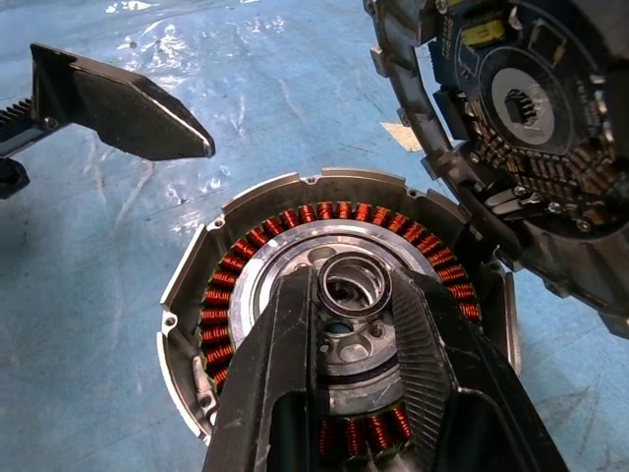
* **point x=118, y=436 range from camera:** 11.8 cm
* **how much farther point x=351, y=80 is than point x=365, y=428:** 14.1 cm
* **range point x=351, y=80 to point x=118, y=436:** 20.7 cm
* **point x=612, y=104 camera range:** 5.3 cm
